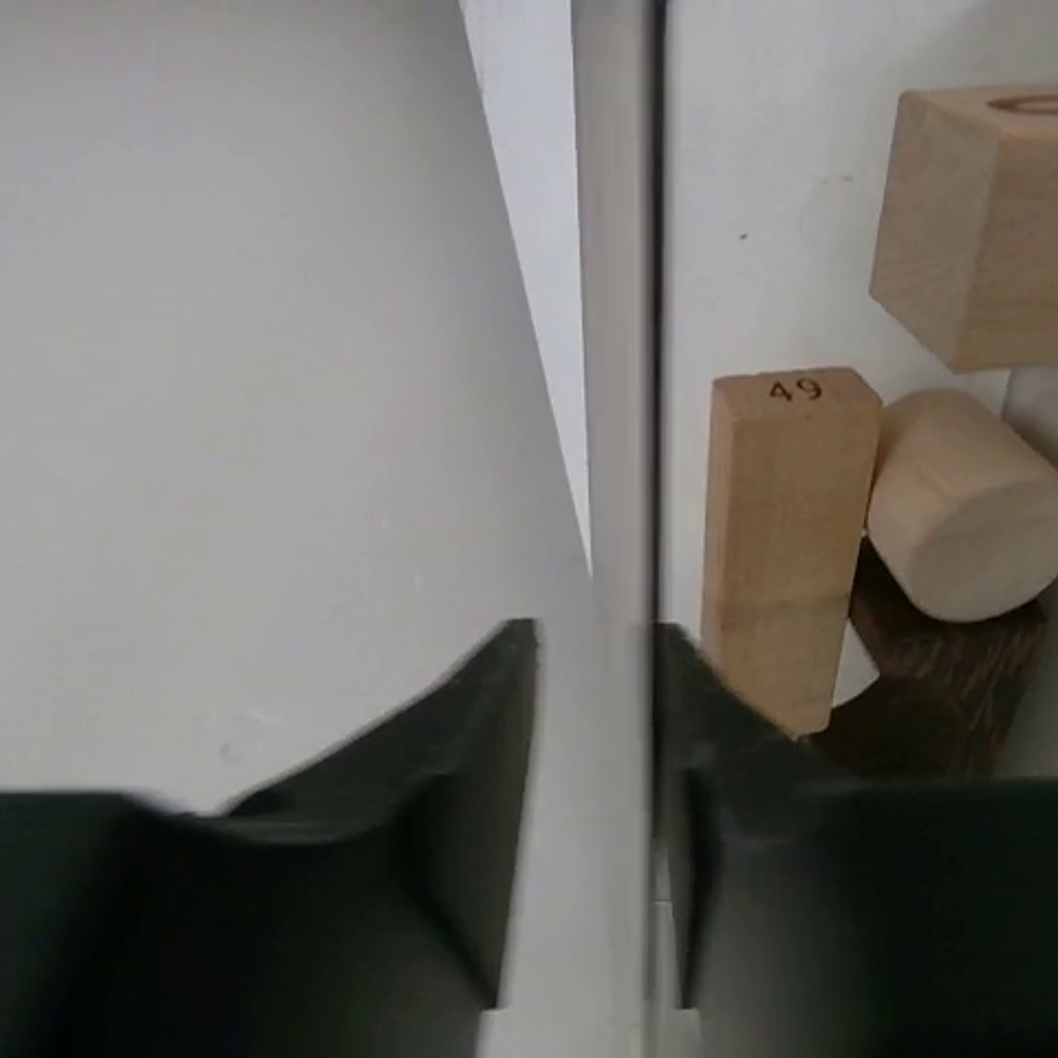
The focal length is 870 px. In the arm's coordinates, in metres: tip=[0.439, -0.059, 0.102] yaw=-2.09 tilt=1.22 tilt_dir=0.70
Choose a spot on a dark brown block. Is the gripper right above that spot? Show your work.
Dark brown block: pixel (946, 688)
Going straight down, the gripper lands at: (960, 542)
Error right in the picture ≈ 0.026 m
Error up in the picture ≈ -0.009 m
Picture right, in the arm's axes = (cos(yaw), sin(yaw)) = (cos(-2.09), sin(-2.09)) = (-0.496, -0.868)
Picture up, in the arm's axes = (-sin(yaw), cos(yaw)) = (0.868, -0.496)
Move = error right * picture right + error up * picture up = 0.026 * (-0.496, -0.868) + (-0.009) * (0.868, -0.496) = (-0.021, -0.018) m
Goal = tip + move = (0.439, -0.059) + (-0.021, -0.018) = (0.418, -0.077) m
Length of the move = sqrt((-0.021)^2 + (-0.018)^2) = 0.028 m
Lined up (within 0.02 m)? 0.028 >= 0.02, so no
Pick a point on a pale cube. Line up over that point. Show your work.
Pale cube: pixel (1045, 221)
Going straight down, the gripper lands at: (960, 542)
Error right in the picture ≈ 0.028 m
Error up in the picture ≈ 0.070 m
Picture right, in the arm's axes = (cos(yaw), sin(yaw)) = (cos(-2.09), sin(-2.09)) = (-0.496, -0.868)
Picture up, in the arm's axes = (-sin(yaw), cos(yaw)) = (0.868, -0.496)
Move = error right * picture right + error up * picture up = 0.028 * (-0.496, -0.868) + 0.070 * (0.868, -0.496) = (0.047, -0.059) m
Goal = tip + move = (0.439, -0.059) + (0.047, -0.059) = (0.486, -0.118) m
Length of the move = sqrt(0.047^2 + (-0.059)^2) = 0.075 m
Lined up already (within 0.02 m)? 0.075 >= 0.02, so no
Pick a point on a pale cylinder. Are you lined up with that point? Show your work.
Pale cylinder: pixel (979, 503)
Going straight down, the gripper lands at: (960, 542)
Error right in the picture ≈ 0.029 m
Error up in the picture ≈ 0.030 m
Picture right, in the arm's axes = (cos(yaw), sin(yaw)) = (cos(-2.09), sin(-2.09)) = (-0.496, -0.868)
Picture up, in the arm's axes = (-sin(yaw), cos(yaw)) = (0.868, -0.496)
Move = error right * picture right + error up * picture up = 0.029 * (-0.496, -0.868) + 0.030 * (0.868, -0.496) = (0.012, -0.040) m
Goal = tip + move = (0.439, -0.059) + (0.012, -0.040) = (0.451, -0.099) m
Length of the move = sqrt(0.012^2 + (-0.040)^2) = 0.042 m
Lined up (within 0.02 m)? 0.042 >= 0.02, so no
